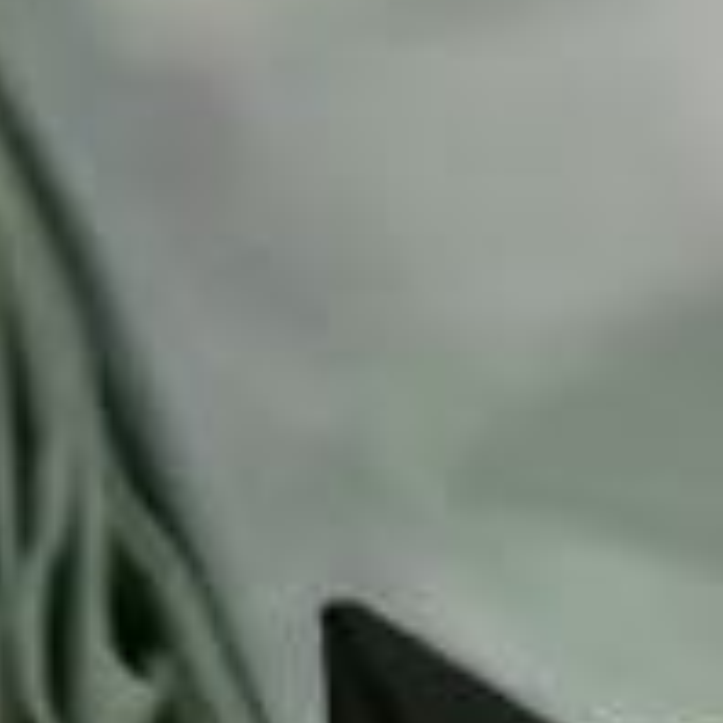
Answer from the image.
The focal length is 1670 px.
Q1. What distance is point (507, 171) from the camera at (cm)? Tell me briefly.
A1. Point (507, 171) lies at roughly 19.0 cm from the camera.

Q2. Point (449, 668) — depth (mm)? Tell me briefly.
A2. The range from the camera to point (449, 668) is 178 mm.

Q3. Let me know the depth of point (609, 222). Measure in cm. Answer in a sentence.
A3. From the viewpoint of this photo, point (609, 222) is 18.5 cm away.

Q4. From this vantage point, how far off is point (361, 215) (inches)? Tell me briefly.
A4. The distance from the camera to point (361, 215) is 8.1 in.

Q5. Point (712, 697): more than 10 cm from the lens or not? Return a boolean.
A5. True

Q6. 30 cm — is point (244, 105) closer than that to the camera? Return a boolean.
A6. True

